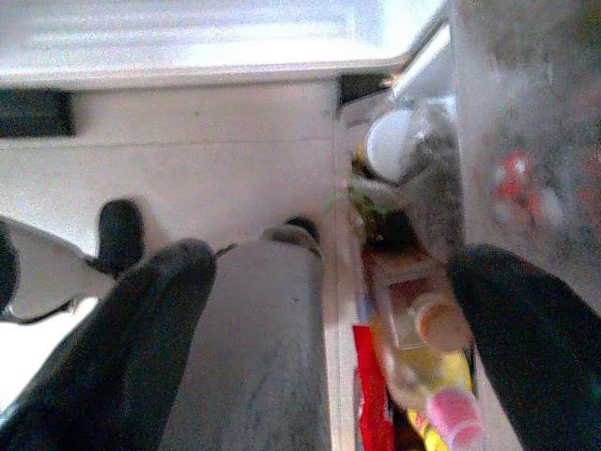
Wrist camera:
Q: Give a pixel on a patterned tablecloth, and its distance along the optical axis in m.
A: not in the image
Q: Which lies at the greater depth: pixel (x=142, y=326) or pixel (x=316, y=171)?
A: pixel (x=316, y=171)
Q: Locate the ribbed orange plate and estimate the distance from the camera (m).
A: not visible
